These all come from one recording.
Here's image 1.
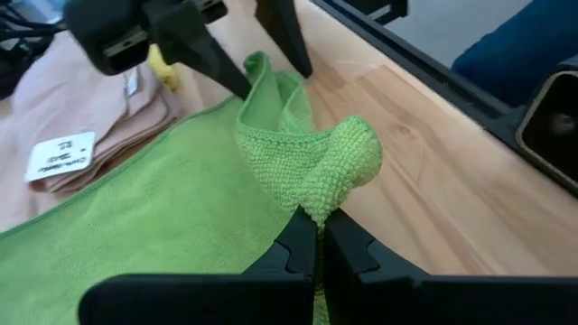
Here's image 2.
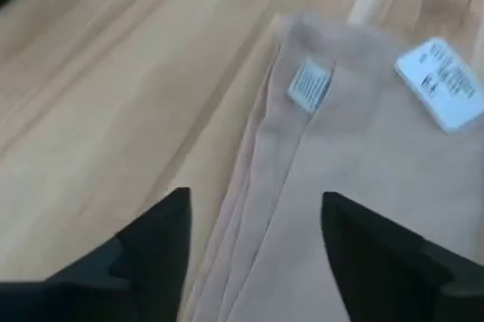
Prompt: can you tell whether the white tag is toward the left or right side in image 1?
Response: left

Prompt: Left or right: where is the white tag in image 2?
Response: right

